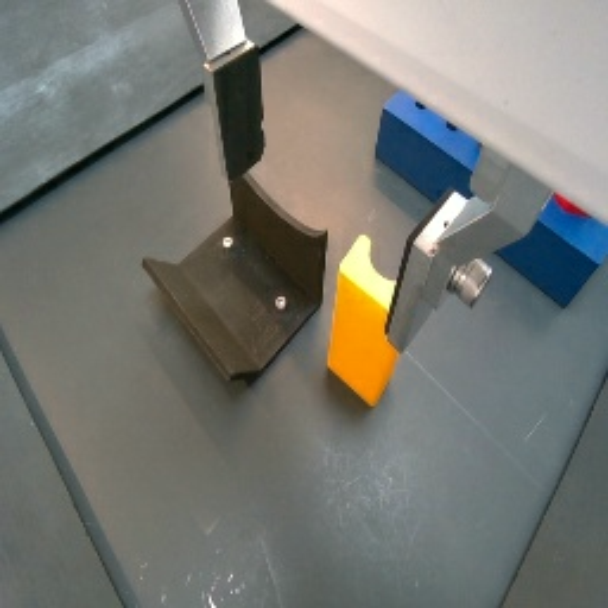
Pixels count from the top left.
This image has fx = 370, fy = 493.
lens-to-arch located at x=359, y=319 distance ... 24.8 cm
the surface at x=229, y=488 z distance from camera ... 27.5 cm
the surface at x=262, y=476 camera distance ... 27.9 cm
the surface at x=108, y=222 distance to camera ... 38.9 cm
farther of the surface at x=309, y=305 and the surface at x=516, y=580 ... The surface at x=309, y=305
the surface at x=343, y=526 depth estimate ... 26.4 cm
